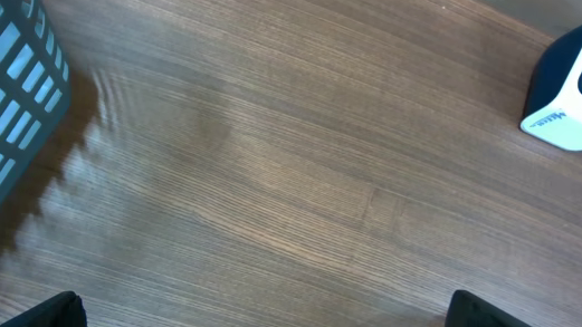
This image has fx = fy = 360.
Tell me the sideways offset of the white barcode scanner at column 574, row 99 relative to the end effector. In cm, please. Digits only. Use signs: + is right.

31.9

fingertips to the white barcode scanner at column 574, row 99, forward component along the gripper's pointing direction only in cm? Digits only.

30.1

